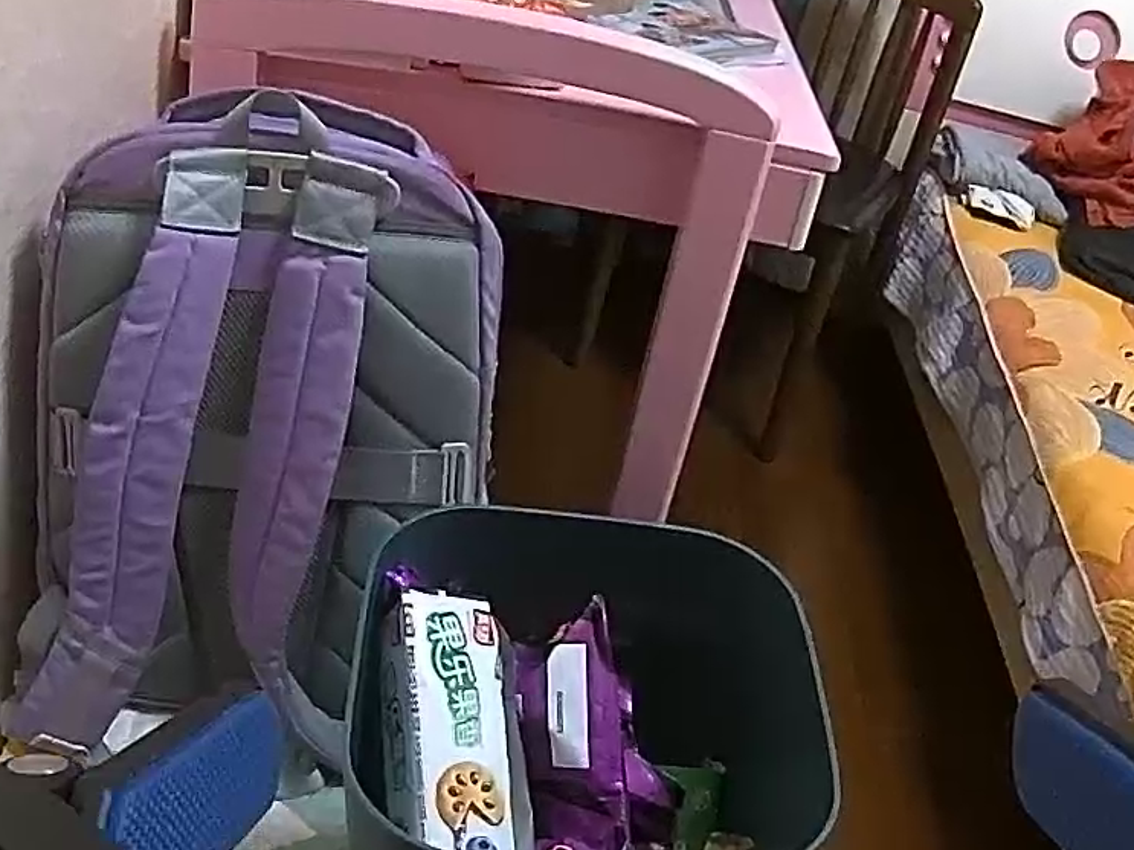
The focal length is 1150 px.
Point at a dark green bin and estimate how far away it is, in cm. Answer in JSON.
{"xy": [762, 669], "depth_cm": 59.5}
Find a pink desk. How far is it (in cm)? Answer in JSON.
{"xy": [510, 74], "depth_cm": 89.3}
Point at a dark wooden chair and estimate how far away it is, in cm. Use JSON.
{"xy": [861, 89], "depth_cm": 186.6}
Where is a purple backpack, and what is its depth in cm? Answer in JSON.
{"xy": [251, 379], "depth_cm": 66.8}
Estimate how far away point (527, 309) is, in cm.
199.7
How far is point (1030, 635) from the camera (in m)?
1.198
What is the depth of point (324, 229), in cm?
64.8
